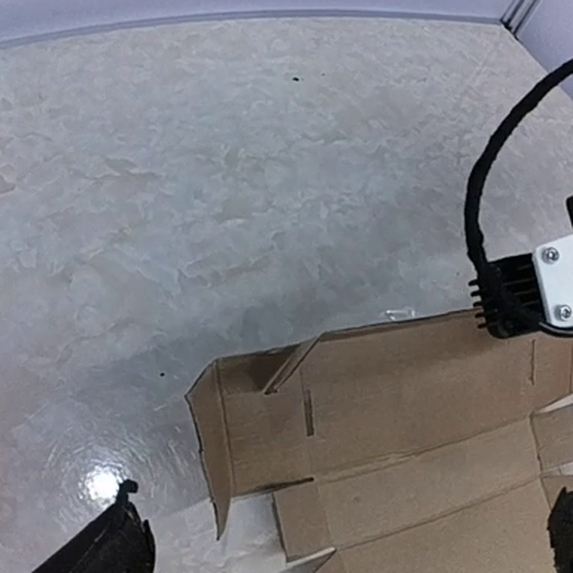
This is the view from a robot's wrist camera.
the sheet at (x=415, y=432) lateral displacement - right 50 millimeters
tool tip to the sheet at (x=415, y=432) along axis - 201 millimeters
